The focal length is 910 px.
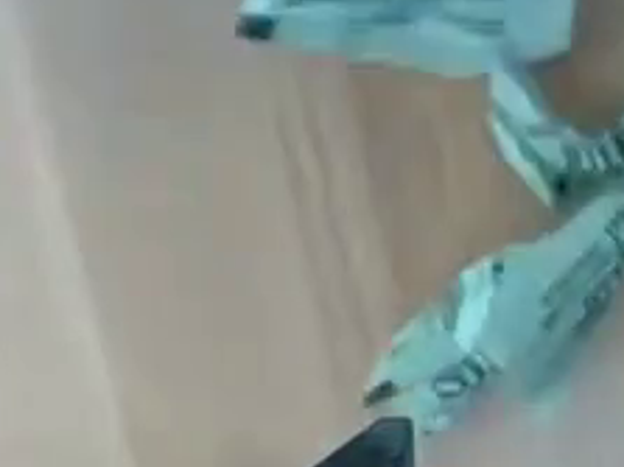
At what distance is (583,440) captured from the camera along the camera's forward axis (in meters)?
0.177

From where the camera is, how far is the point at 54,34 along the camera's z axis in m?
0.192

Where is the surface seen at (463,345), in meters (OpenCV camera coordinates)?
(0.029, 0.021, 0.170)

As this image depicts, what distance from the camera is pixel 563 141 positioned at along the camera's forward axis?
0.154 meters

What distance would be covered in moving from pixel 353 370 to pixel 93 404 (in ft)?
0.189

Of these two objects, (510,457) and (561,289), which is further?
(510,457)

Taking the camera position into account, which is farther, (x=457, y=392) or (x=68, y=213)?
(x=68, y=213)

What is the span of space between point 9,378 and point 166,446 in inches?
1.43

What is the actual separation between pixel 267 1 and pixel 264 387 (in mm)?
77

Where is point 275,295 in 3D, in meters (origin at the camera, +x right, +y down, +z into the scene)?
(-0.007, 0.013, 0.189)

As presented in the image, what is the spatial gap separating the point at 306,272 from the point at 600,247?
0.062m

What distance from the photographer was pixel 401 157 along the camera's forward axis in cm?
17.8

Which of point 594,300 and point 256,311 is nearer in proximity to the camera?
point 594,300

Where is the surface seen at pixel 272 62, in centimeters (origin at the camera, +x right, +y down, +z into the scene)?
(-0.6, -3.2, 18.1)

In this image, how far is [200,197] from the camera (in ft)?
0.622

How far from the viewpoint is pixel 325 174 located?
0.597 feet

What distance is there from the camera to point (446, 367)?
0.172m

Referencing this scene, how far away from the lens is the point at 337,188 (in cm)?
18.2

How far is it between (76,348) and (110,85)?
5.5 cm

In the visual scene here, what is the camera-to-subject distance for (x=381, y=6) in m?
0.167

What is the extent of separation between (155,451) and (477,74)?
105 mm
